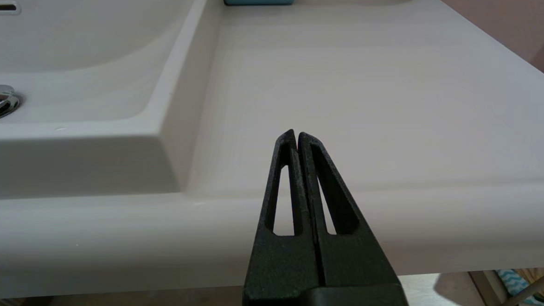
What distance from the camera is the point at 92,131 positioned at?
0.586 ft

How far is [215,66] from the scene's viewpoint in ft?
1.134

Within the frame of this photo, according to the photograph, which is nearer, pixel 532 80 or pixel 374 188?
pixel 374 188

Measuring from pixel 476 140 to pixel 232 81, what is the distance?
23.9 cm

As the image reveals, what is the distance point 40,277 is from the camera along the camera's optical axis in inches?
7.72

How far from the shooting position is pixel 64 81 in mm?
439

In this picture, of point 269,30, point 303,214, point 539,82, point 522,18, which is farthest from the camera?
point 522,18

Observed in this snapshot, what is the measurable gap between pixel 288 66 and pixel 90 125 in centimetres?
22.1

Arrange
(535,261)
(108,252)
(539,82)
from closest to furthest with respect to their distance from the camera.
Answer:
(108,252) → (535,261) → (539,82)

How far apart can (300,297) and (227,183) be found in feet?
0.522

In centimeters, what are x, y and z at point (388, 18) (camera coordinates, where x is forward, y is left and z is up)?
(43.8, -17.3, 20.0)

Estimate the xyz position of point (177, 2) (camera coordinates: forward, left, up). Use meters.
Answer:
(0.414, 0.130, 0.208)

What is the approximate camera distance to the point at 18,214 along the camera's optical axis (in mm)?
193

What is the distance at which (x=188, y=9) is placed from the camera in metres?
0.409

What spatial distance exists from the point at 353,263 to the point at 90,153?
0.574 feet

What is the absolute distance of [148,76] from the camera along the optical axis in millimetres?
390

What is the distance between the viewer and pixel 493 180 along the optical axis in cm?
22.0

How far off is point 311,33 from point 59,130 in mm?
326

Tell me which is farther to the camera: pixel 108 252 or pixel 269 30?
pixel 269 30

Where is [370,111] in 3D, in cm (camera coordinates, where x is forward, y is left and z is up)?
(28.1, -9.3, 3.9)

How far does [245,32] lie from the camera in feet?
1.347

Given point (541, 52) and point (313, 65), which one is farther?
point (541, 52)

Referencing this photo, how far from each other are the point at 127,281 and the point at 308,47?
0.313m
